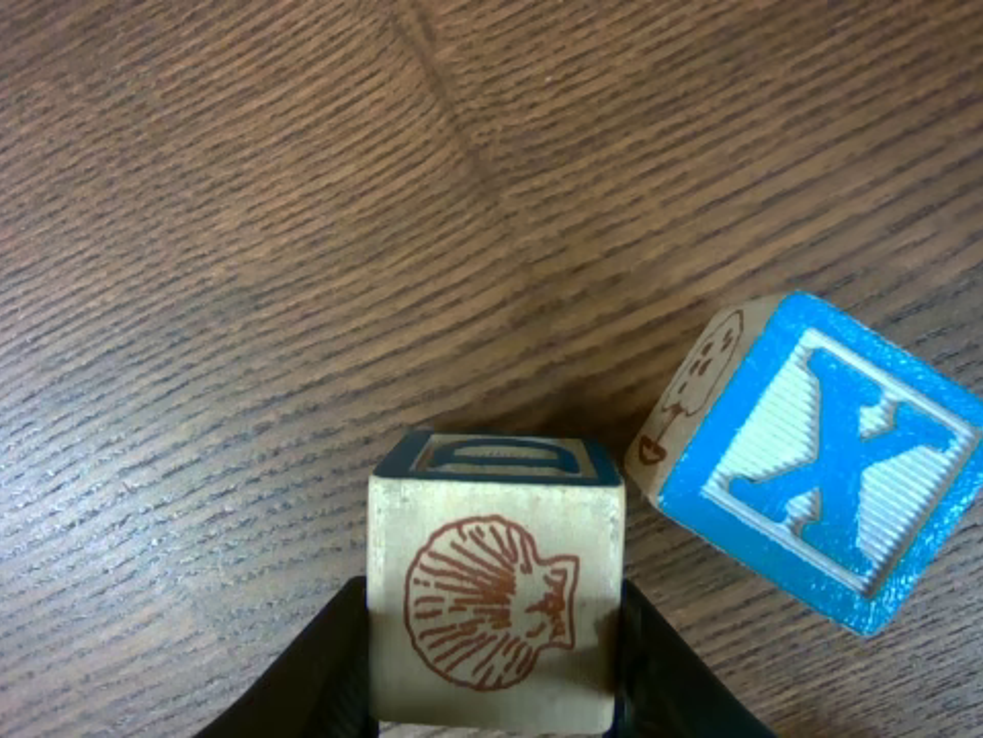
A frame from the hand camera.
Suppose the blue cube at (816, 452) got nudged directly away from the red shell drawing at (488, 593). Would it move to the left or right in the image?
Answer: right
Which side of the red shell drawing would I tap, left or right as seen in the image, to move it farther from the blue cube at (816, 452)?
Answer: right
